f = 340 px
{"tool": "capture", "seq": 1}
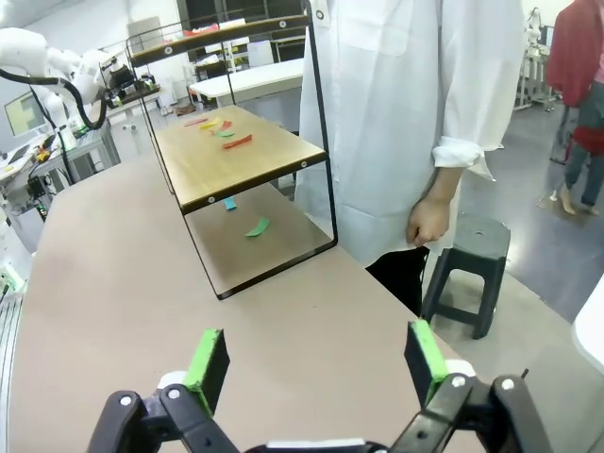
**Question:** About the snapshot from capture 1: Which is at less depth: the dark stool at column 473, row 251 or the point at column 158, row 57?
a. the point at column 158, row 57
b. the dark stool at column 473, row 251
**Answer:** a

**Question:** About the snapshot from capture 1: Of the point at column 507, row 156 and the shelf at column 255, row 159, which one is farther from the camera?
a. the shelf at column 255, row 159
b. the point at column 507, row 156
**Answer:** b

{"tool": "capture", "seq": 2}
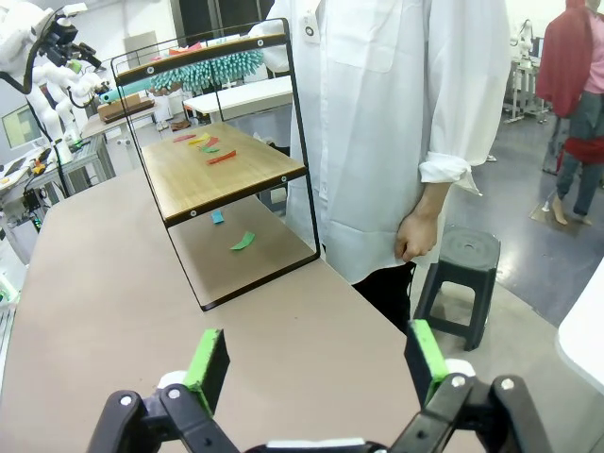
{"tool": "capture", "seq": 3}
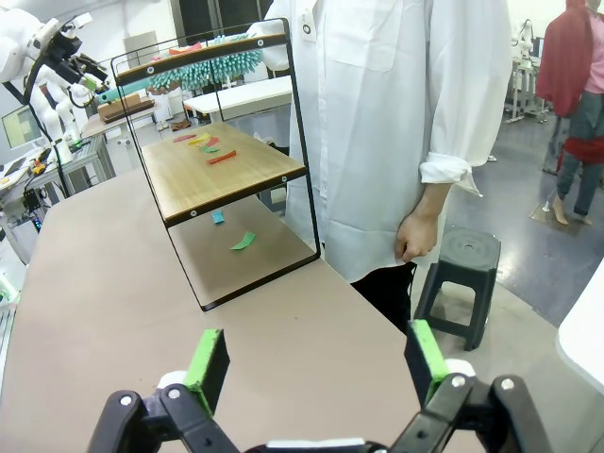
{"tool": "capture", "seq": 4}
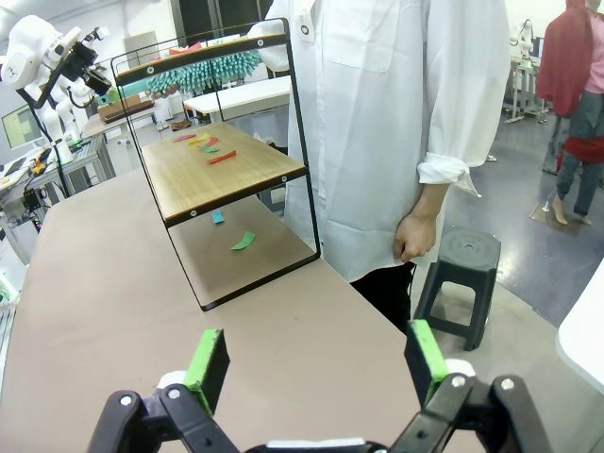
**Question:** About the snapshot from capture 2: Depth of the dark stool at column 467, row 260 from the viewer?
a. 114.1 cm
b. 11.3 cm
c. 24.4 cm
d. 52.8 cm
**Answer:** a

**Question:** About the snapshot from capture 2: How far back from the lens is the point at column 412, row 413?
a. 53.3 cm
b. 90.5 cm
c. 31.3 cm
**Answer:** c

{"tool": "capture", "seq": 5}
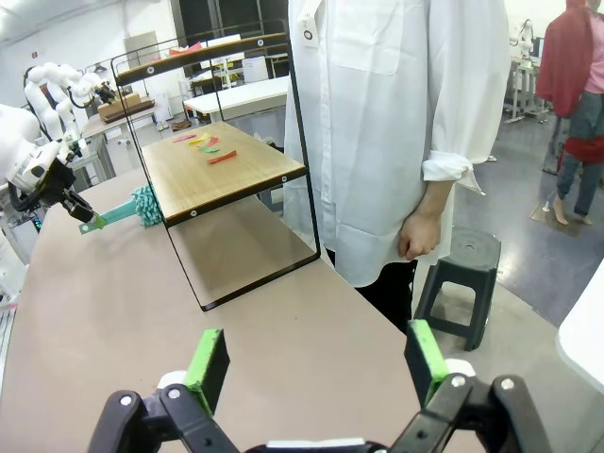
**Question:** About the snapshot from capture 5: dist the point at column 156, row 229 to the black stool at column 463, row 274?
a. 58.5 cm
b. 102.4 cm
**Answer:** b

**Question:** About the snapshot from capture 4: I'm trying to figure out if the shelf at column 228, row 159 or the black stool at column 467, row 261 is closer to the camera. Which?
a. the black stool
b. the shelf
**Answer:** b

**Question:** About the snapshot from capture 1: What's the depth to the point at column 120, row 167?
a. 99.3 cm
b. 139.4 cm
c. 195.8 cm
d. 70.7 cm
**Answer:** a

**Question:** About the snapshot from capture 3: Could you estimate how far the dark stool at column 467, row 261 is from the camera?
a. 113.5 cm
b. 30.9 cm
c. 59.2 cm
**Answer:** a

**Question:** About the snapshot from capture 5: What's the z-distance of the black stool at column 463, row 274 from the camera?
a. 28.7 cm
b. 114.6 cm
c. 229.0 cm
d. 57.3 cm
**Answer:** b

